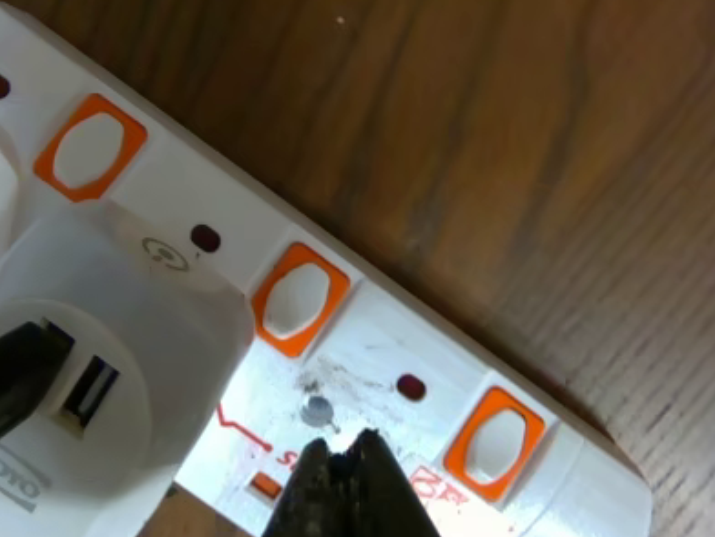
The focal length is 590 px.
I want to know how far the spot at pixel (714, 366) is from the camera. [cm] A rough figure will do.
15 centimeters.
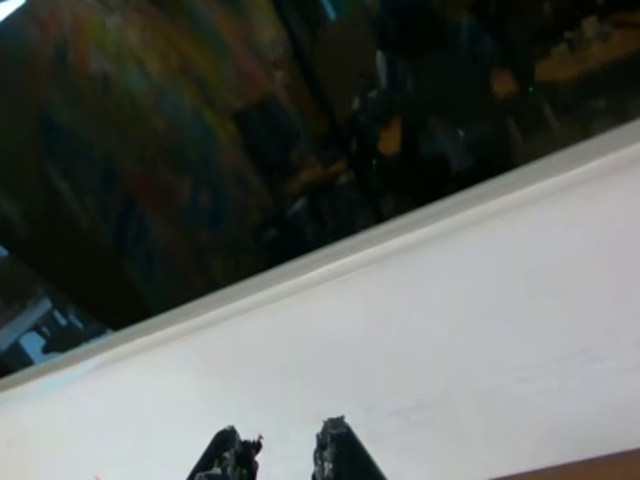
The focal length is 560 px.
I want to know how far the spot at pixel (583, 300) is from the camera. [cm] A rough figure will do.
65 centimeters.
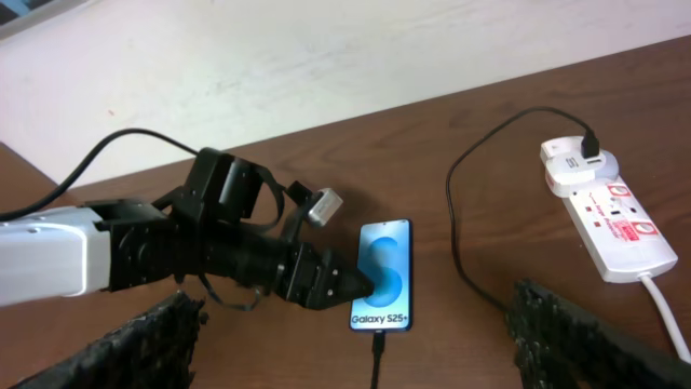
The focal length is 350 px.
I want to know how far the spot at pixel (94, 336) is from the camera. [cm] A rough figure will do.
56 centimeters.
